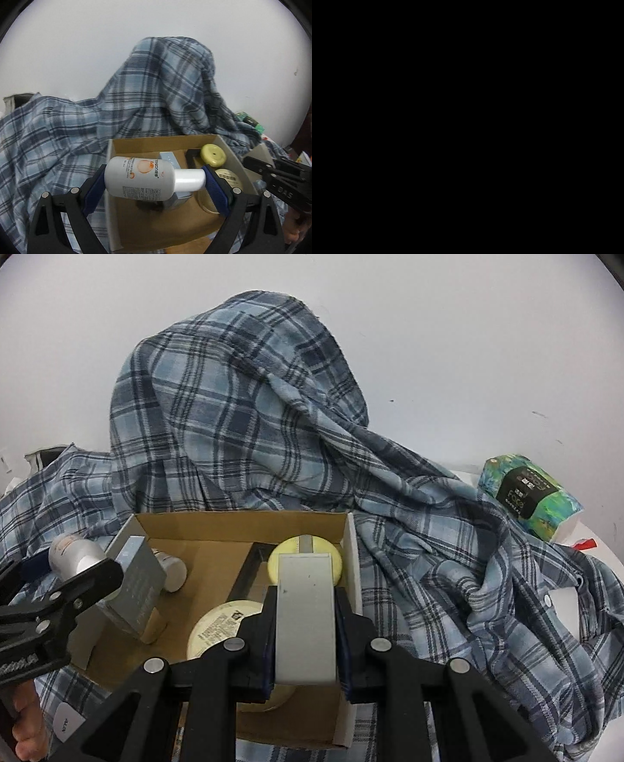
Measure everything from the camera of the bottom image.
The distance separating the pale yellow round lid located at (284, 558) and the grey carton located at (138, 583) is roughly 0.140 m.
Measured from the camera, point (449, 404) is 0.309 m away.
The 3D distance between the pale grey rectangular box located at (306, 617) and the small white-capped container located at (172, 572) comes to 0.177 m.
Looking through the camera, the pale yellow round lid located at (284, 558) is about 0.095 m away.
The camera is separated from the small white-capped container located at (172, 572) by 0.209 m.
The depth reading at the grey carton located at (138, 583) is 0.161 m.
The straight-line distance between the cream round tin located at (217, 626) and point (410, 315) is 0.368 m.
